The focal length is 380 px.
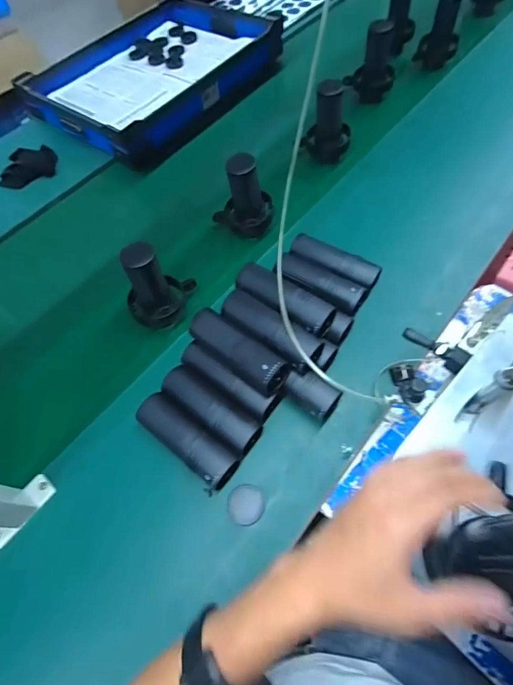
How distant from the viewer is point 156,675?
328 millimetres

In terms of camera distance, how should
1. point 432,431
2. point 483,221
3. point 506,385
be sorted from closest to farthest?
point 506,385, point 432,431, point 483,221

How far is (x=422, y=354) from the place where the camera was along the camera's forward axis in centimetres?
62.9

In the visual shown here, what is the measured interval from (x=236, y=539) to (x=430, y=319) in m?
0.468

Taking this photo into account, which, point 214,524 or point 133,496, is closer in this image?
point 214,524

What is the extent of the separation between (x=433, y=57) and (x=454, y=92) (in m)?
0.158

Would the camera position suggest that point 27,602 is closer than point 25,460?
Yes

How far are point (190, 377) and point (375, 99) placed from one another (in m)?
0.959

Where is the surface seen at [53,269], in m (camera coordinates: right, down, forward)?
(-0.520, -0.188, 0.969)

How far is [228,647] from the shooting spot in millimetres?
284

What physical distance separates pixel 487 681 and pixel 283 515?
289mm

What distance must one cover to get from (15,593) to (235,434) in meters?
0.374

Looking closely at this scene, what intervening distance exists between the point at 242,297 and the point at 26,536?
18.54 inches

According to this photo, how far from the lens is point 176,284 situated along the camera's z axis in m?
0.665

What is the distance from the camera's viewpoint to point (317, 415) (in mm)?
563

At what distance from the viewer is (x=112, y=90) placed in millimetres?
1082

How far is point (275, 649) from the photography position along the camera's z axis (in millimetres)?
271

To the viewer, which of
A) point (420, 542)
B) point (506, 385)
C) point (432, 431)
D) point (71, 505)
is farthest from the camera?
point (71, 505)

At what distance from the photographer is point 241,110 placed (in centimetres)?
105.9

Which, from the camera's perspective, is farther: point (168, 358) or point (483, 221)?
point (483, 221)

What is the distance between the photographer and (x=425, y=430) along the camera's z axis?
0.445 meters

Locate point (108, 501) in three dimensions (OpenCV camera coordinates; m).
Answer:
(-0.234, 0.251, 0.611)

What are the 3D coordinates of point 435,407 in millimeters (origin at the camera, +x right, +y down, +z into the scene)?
(213, 77, 460)
